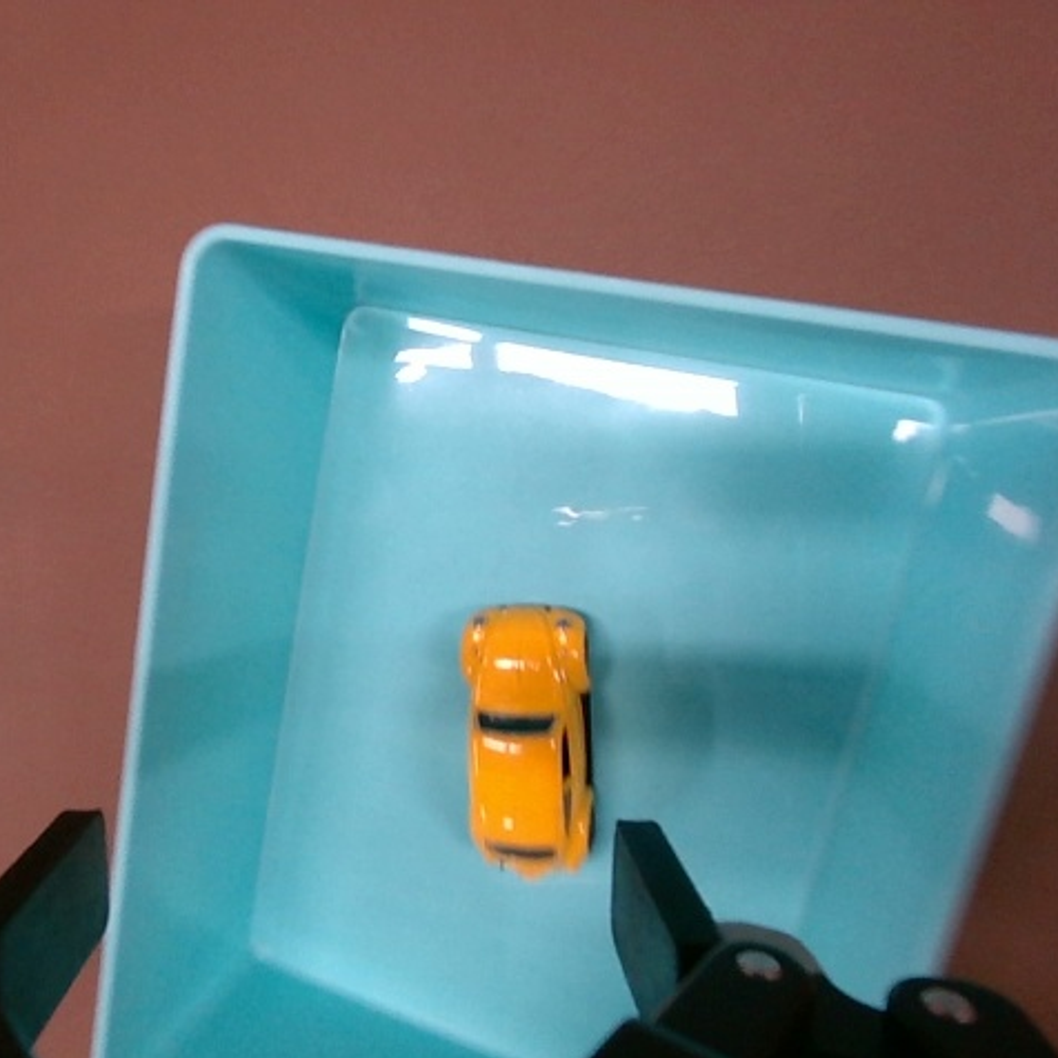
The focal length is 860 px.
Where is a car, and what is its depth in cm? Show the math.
Position in the image: (532, 741)
Edge pixels: (522, 605), (536, 876)
Size in the image = √((536 - 522)² + (876 - 605)²) = 271 px
Actual size ≈ 10.1 cm
Depth = focal length × actual size / size in the image = 860 × 10.1 / 271 = 32.1 cm
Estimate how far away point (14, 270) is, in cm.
38.8
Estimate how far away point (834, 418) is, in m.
0.29
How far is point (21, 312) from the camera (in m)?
0.39
